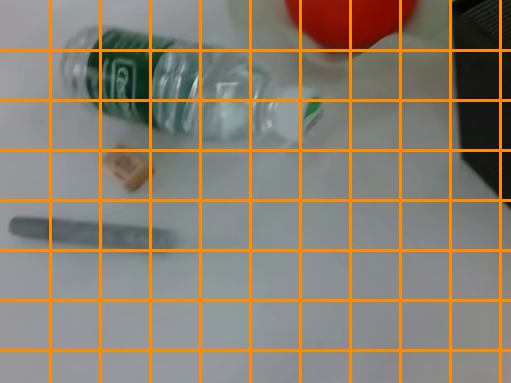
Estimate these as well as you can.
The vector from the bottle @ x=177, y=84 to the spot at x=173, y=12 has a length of 0.15 meters.
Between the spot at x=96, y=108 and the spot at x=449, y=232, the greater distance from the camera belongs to the spot at x=96, y=108.
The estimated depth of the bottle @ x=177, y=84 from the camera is 0.39 meters.
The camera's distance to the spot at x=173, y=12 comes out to 0.52 meters.
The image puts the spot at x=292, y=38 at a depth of 0.40 meters.
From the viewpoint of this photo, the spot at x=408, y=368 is 0.31 meters away.
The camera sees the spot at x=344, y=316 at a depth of 0.33 meters.
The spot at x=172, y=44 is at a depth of 0.40 meters.
